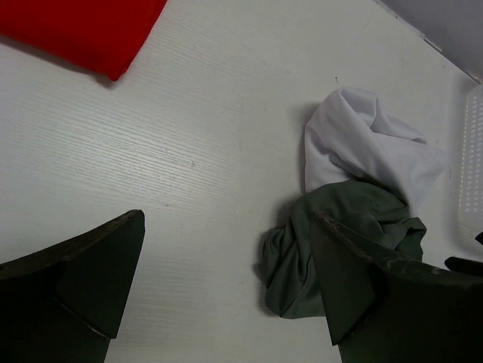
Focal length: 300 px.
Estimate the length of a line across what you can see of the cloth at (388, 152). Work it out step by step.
Real size ≈ 17.9 cm
Edge pixels: (305, 133), (445, 166)
Size in pixels = sqrt((445 - 305)^2 + (166 - 133)^2) = 144 px
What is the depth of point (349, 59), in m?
0.447
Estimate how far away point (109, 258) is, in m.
0.111
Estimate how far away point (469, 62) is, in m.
0.625
